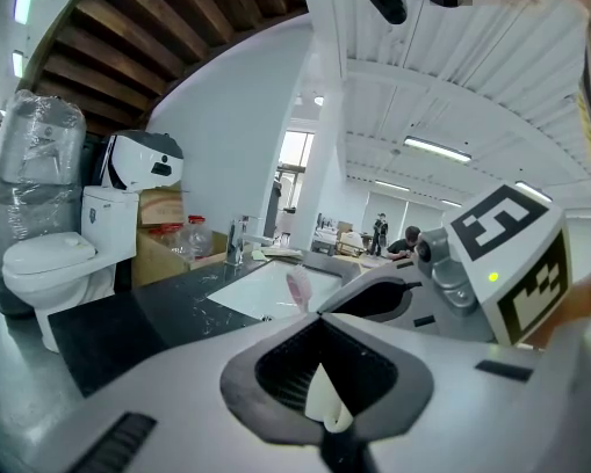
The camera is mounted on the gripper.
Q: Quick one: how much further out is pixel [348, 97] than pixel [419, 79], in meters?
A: Behind pixel [419, 79], at a greater camera distance, sits pixel [348, 97], by 0.92 meters.
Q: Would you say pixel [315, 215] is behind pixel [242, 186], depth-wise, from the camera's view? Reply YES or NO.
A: YES
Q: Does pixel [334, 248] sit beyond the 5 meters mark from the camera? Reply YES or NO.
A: NO
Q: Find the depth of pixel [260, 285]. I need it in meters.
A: From where the picture was taken, pixel [260, 285] is about 0.51 meters away.
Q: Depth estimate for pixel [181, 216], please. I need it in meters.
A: Along the camera's viewing axis, pixel [181, 216] is 1.09 meters out.
